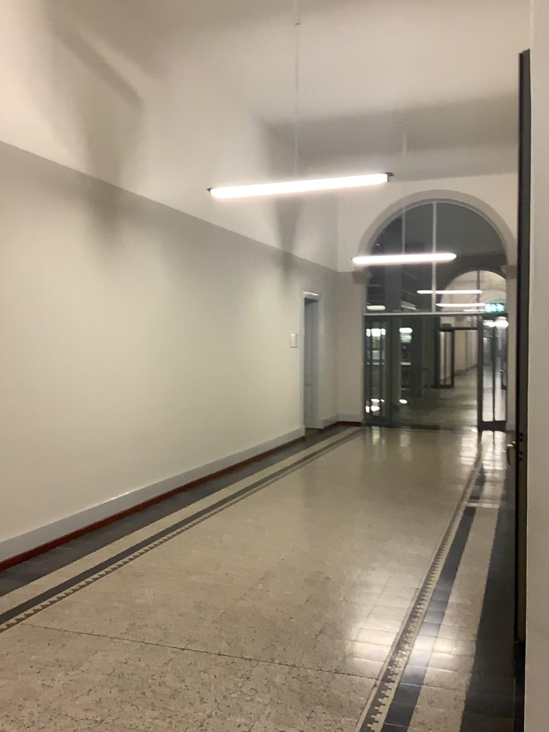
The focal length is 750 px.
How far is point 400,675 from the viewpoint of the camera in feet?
11.6

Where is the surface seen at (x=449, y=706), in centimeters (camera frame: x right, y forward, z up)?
(74, 324, -145)

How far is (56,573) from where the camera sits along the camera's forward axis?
4959mm

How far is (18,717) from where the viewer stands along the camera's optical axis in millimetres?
3094

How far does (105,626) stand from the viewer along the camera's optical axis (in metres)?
4.08

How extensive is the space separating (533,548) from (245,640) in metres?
2.87

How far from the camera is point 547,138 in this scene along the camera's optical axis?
1281mm

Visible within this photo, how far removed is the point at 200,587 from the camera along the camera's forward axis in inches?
187

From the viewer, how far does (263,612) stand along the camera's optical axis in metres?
4.33

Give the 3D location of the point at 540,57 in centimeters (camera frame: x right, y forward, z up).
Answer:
(47, 132, 54)

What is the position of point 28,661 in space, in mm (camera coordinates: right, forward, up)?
(-1198, 3624, -1435)

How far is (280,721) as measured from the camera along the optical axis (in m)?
3.10

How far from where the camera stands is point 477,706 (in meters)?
3.22
